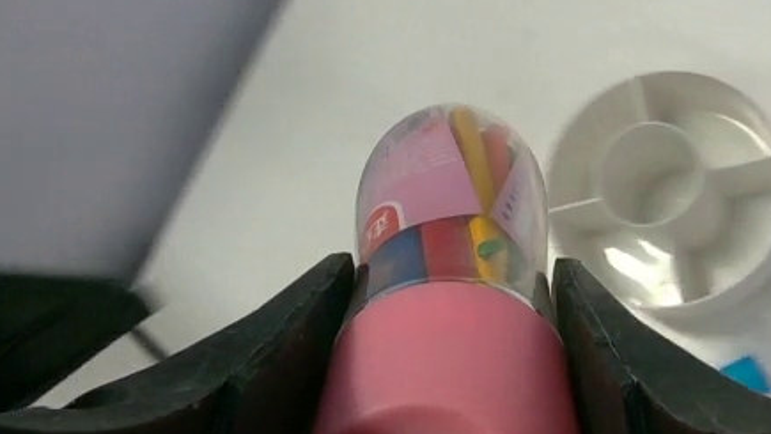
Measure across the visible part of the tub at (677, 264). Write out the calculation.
Physical span ≈ 15.6 cm
Edge pixels: (578, 113), (770, 267)
Apparent span = sqrt((770 - 578)^2 + (267 - 113)^2) = 246 px
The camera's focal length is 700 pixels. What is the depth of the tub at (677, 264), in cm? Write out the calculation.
Depth = focal length * physical span / apparent span = 700 * 15.6 / 246 = 44.4 cm
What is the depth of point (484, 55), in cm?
60.1
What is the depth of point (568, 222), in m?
0.453
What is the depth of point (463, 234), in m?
0.129
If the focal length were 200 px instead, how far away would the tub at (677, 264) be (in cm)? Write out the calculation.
Depth = focal length * physical span / apparent span = 200 * 15.6 / 246 = 12.7 cm
